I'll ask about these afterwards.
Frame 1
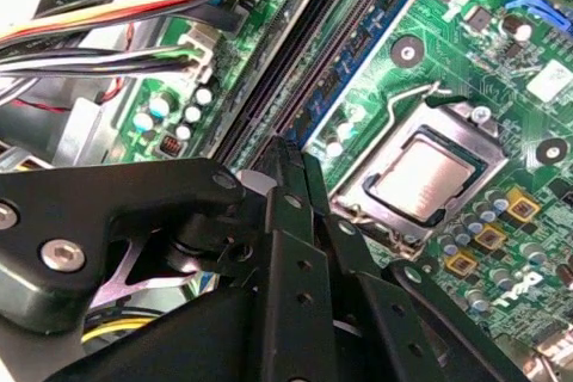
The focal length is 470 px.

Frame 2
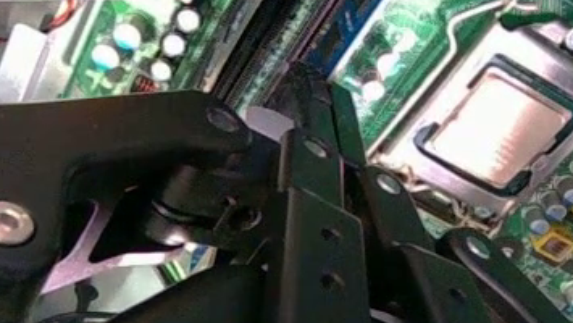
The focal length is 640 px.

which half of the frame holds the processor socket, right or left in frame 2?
right
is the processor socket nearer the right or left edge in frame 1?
right
